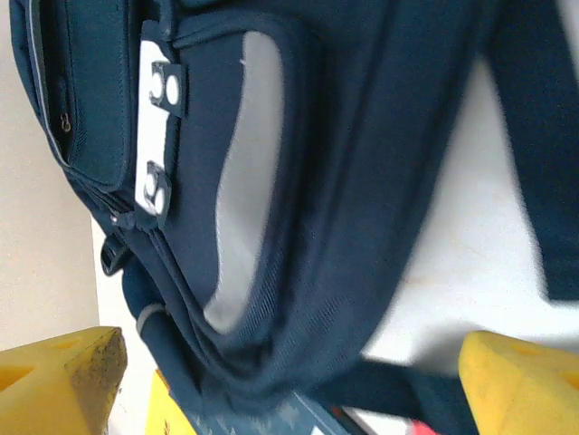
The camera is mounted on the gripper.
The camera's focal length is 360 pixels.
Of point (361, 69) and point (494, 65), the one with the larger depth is point (494, 65).
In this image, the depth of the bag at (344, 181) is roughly 9.4 centimeters.
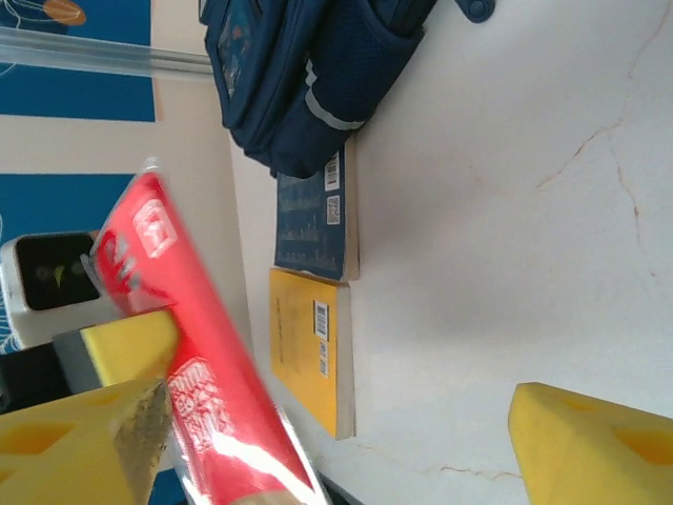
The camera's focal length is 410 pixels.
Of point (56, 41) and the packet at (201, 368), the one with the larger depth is point (56, 41).
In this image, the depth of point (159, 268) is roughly 18.1 centimeters.
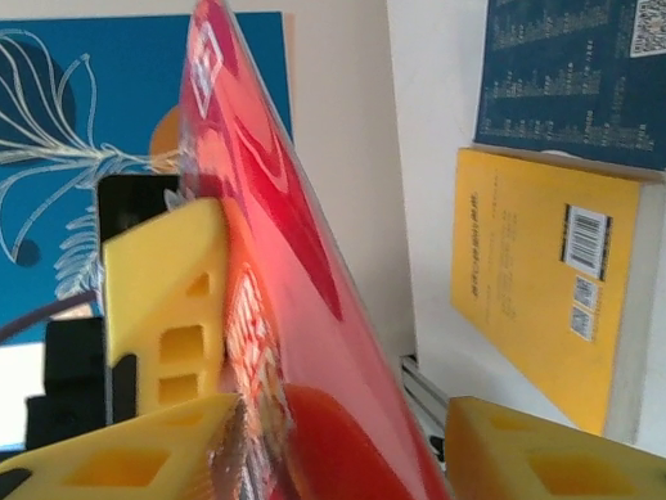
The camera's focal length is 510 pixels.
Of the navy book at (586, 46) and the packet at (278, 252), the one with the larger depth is the navy book.
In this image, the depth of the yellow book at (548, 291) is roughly 30.5 centimeters.
